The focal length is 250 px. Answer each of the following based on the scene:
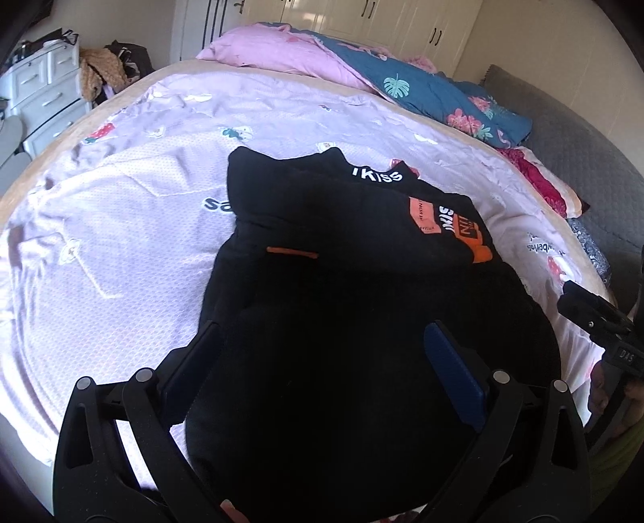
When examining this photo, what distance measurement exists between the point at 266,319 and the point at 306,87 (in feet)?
2.118

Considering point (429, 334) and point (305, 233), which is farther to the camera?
point (305, 233)

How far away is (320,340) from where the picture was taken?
0.173m

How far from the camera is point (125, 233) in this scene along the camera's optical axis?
0.191 meters

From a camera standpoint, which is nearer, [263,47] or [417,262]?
[417,262]

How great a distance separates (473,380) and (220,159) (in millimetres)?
343

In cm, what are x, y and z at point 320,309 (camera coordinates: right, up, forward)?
(-0.1, -4.1, 19.0)

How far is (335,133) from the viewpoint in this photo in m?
0.440

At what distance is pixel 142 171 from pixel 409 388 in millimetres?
377

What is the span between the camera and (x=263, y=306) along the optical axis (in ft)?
0.584

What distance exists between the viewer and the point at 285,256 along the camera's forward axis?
0.214 m

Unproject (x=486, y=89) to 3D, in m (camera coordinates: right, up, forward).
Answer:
(1.374, 1.400, 1.372)

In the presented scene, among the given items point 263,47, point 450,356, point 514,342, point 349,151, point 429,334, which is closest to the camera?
point 450,356

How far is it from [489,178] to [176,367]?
2.538ft

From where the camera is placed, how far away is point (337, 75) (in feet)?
2.884

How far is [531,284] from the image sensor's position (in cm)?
30.3

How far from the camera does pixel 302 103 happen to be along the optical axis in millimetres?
496
